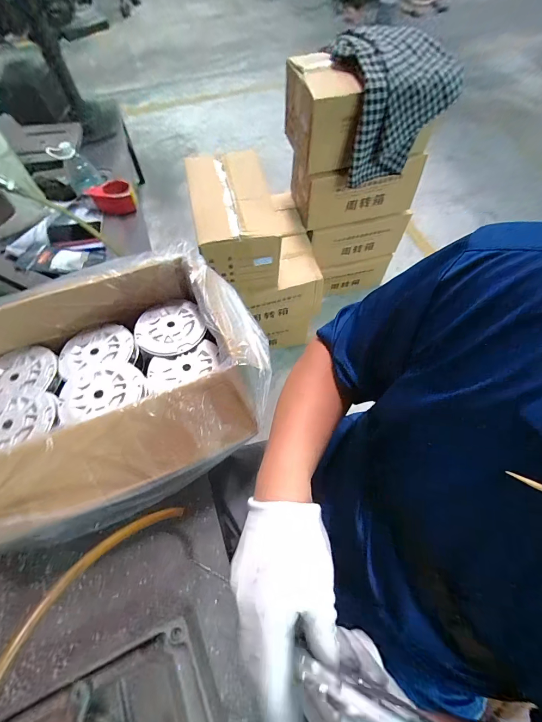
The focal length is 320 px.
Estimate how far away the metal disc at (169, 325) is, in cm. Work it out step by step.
Edge pixels: (133, 329), (206, 329)
Real span: about 14.3 cm
Apparent span = 206 - 133 = 73 px
Depth = focal length * real span / apparent span = 320 * 14.3 / 73 = 62.7 cm
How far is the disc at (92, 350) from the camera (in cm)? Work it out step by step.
Edge pixels: (58, 362), (133, 338)
Real span: about 15.0 cm
Apparent span = sqrt((133 - 58)^2 + (362 - 338)^2) = 79 px
Depth = focal length * real span / apparent span = 320 * 15.0 / 79 = 60.8 cm
